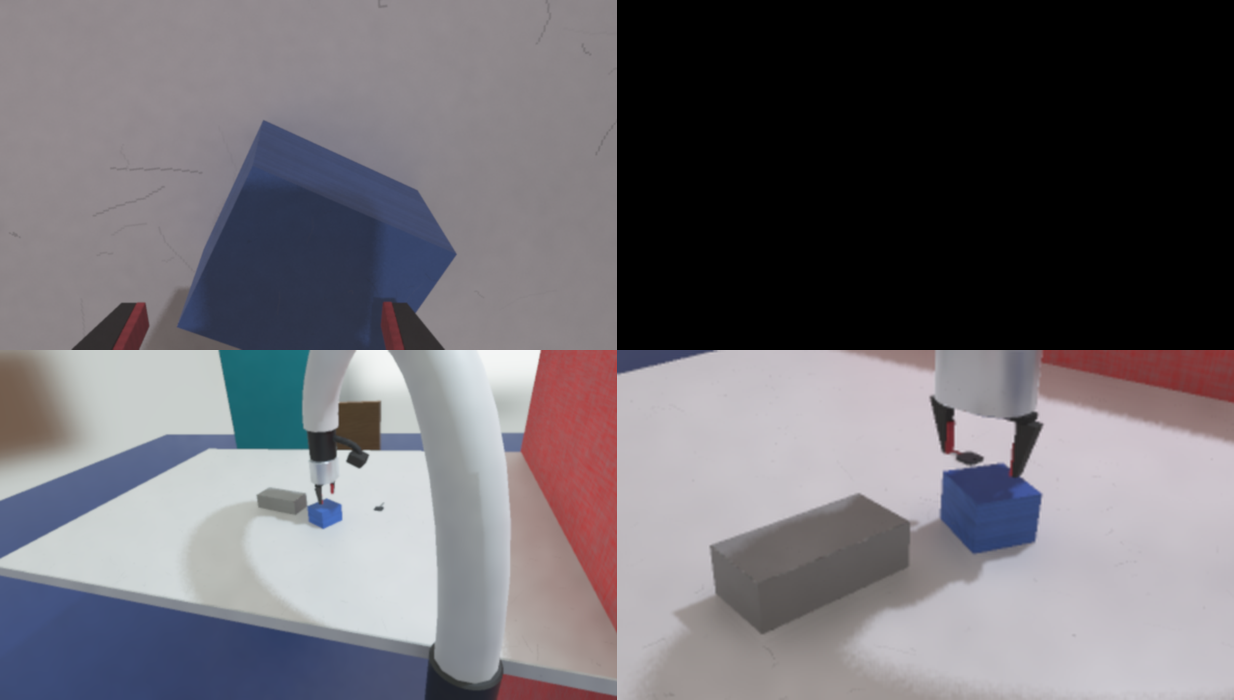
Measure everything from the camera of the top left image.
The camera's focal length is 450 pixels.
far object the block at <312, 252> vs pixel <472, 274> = pixel <472, 274>
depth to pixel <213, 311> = 13.2 centimeters
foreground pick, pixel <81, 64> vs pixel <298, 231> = pixel <298, 231>
